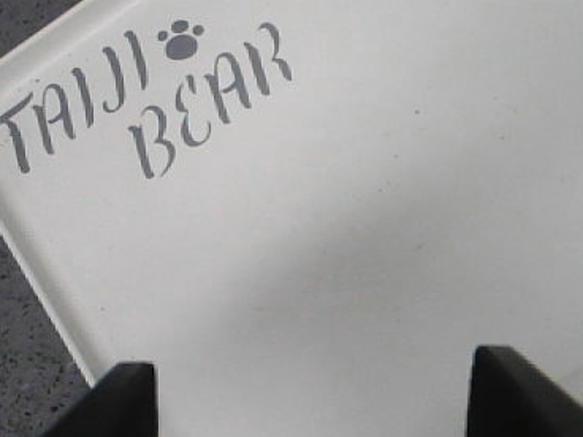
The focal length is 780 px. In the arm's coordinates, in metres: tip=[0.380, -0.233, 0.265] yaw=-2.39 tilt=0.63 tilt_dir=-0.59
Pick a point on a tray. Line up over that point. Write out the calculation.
Tray: at (401, 116)
Where the gripper would land: (376, 398)
Gap right in the picture ~ 0.012 m
Gap up in the picture ~ 0.114 m
Picture right, in the arm's axes = (cos(yaw), sin(yaw)) = (cos(-2.39), sin(-2.39)) = (-0.731, -0.683)
Picture up, in the arm's axes = (-sin(yaw), cos(yaw)) = (0.683, -0.731)
Move = gap right * picture right + gap up * picture up = 0.012 * (-0.731, -0.683) + 0.114 * (0.683, -0.731) = (0.069, -0.092) m
New position = tip + move = (0.380, -0.233) + (0.069, -0.092) = (0.449, -0.325) m
Distance to move = sqrt(0.069**2 + (-0.092)**2) = 0.115 m
Lined up before the move (within 0.02 m)? 0.115 >= 0.02, so no
